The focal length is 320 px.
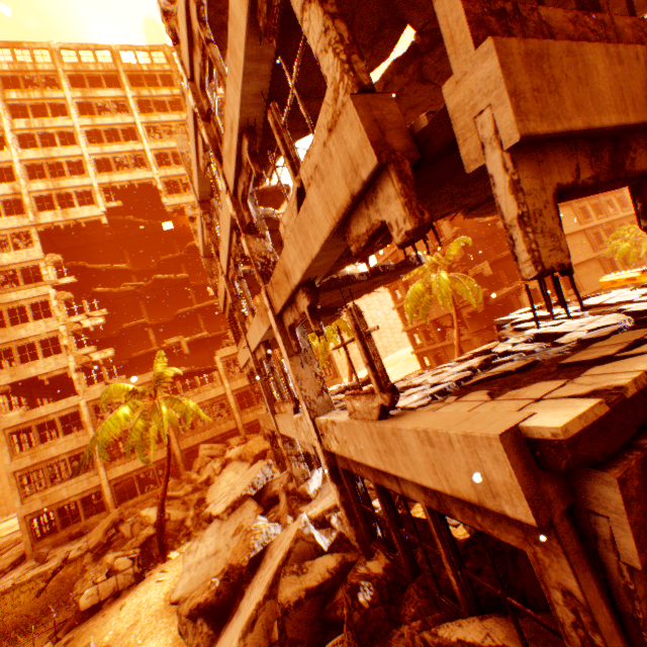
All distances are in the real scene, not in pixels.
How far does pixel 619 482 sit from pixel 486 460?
0.80m

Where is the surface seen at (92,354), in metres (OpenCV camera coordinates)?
(-18.05, 2.41, 25.28)

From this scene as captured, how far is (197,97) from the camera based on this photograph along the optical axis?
7820 mm

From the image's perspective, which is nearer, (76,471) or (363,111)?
(363,111)

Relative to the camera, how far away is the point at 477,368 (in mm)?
5965

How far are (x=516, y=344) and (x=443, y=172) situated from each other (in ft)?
13.7

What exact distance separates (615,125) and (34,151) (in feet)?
128

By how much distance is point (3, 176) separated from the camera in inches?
1042

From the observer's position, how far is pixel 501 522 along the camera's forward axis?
2.80 metres

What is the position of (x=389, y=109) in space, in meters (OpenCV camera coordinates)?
(0.59, -1.90, 2.88)

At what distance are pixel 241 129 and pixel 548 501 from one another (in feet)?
21.5

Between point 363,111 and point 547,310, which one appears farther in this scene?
point 363,111

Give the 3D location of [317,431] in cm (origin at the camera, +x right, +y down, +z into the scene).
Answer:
(-12, 225, 676)

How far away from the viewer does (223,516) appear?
39.1ft

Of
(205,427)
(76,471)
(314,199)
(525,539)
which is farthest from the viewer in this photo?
(205,427)

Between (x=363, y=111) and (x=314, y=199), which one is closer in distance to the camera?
(x=363, y=111)

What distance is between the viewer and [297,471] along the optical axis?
11.2m

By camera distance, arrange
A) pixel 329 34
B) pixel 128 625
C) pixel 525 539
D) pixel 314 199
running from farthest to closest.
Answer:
1. pixel 128 625
2. pixel 314 199
3. pixel 329 34
4. pixel 525 539

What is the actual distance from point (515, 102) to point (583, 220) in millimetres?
42768

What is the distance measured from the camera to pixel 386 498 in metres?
5.12

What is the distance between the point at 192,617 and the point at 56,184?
3341 centimetres

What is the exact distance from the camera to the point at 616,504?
2.22 meters

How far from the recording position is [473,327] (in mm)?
32625
